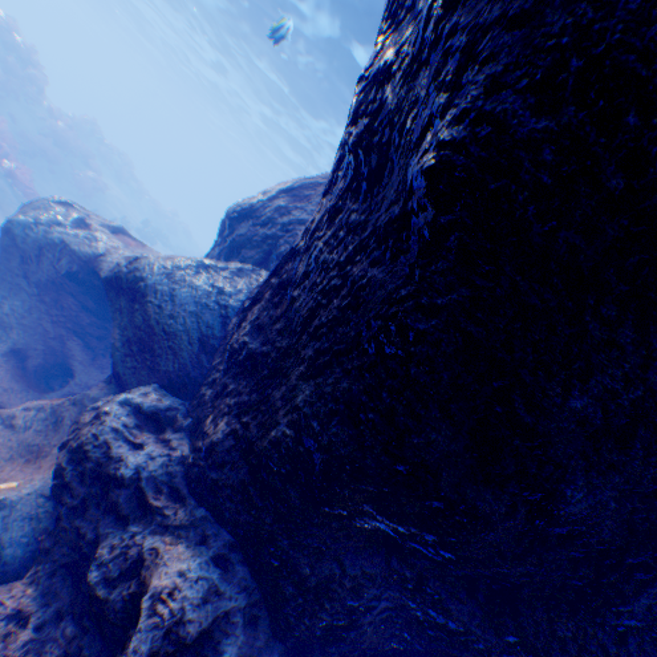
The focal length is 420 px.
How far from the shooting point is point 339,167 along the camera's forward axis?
2.83 meters

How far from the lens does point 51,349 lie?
759cm

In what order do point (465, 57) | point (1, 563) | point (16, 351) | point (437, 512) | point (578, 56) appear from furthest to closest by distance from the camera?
point (16, 351)
point (1, 563)
point (437, 512)
point (465, 57)
point (578, 56)

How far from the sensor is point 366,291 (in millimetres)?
2143

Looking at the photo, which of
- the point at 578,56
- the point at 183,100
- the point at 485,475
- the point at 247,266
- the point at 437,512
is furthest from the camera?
the point at 183,100

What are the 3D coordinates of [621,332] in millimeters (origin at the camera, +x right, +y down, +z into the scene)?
(1119, 18, 1553)

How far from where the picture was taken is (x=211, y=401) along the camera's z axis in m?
3.76

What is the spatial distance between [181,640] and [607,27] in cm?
361

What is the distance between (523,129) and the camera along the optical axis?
4.52 feet

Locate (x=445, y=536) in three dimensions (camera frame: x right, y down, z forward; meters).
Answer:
(0.65, 1.15, 2.24)

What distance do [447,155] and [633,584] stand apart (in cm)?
226

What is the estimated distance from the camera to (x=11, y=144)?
18.2m

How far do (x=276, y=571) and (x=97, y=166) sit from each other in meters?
29.3

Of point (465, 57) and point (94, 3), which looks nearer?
point (465, 57)

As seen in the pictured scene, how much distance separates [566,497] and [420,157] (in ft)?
5.40

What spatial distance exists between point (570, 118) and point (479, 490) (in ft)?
5.29

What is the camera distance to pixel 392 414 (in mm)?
2052

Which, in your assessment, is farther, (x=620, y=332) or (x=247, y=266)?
(x=247, y=266)

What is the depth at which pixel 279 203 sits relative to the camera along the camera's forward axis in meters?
6.15

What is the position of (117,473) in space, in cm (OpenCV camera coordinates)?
(-164, 114, 336)

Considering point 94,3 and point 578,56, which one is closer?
point 578,56

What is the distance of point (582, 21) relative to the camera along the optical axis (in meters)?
1.20

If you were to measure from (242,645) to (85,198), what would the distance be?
26.7 meters
